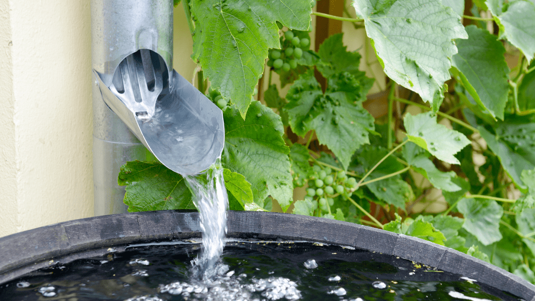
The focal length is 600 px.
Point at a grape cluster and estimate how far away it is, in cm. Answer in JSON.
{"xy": [328, 187], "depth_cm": 76.4}
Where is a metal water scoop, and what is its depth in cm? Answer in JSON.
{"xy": [164, 112], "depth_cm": 59.8}
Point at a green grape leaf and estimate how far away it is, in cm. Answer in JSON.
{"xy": [258, 153], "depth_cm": 62.6}
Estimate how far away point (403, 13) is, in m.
0.629
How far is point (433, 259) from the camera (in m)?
0.509
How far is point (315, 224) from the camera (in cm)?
53.3
